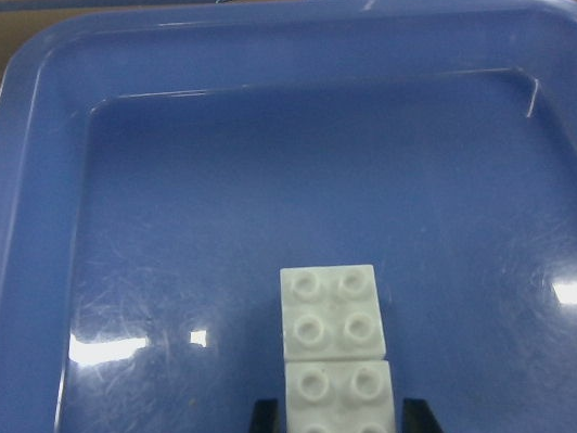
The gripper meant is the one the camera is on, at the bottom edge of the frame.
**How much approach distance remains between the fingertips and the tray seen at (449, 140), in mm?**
84

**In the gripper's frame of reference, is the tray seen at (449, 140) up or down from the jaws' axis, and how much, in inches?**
up 3.9

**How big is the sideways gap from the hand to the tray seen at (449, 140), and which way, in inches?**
right 2.2

